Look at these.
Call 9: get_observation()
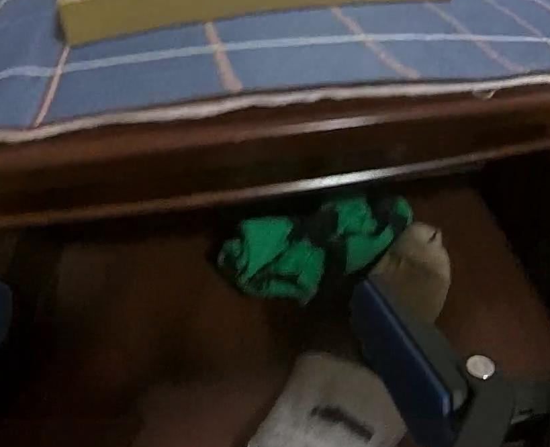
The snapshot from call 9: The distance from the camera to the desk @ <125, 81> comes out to twenty centimetres.
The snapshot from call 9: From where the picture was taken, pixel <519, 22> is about thirty centimetres away.
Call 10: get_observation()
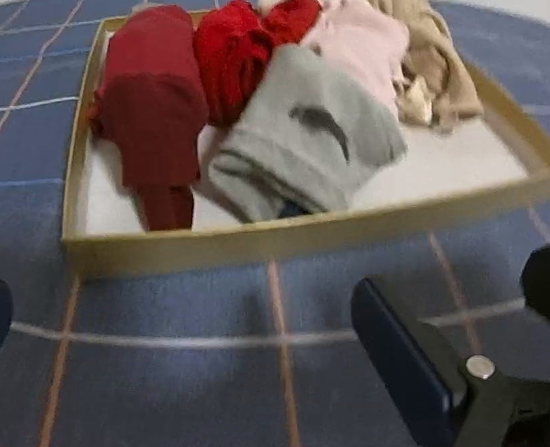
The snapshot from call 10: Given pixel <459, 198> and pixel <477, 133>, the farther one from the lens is pixel <477, 133>.
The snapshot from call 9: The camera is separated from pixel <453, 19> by twenty-eight centimetres.
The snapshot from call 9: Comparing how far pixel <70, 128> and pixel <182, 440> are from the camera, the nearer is pixel <70, 128>.
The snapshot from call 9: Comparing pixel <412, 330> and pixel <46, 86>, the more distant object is pixel <46, 86>.
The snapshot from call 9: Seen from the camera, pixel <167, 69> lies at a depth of twenty-one centimetres.
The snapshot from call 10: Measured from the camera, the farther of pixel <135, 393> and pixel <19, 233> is pixel <19, 233>.
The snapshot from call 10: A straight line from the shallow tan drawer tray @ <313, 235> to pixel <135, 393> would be ten centimetres long.
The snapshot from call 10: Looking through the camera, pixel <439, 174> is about twenty-five centimetres away.
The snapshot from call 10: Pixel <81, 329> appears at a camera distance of sixteen centimetres.
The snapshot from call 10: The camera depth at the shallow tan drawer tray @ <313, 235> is eighteen centimetres.
